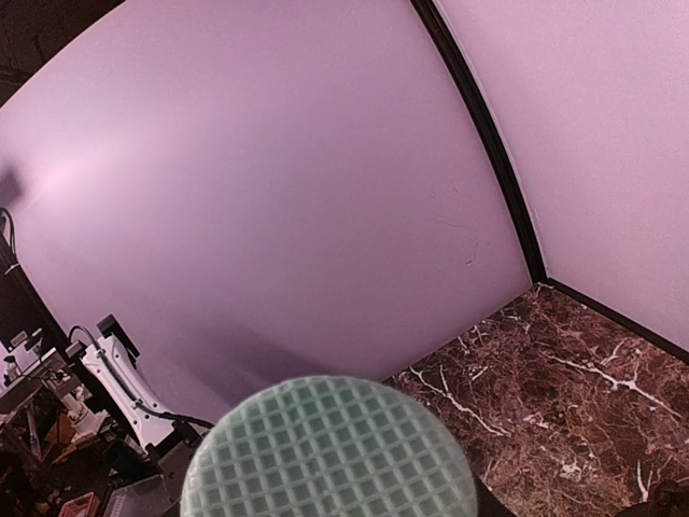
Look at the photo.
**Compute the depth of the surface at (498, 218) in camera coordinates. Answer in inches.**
29.4in

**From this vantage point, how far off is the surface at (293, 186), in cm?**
66.3cm

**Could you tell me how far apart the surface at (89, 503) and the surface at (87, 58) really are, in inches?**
56.0in

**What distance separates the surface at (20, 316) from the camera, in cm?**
62.7cm

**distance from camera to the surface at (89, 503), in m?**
0.948m

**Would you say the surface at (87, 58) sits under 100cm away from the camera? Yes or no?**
Yes

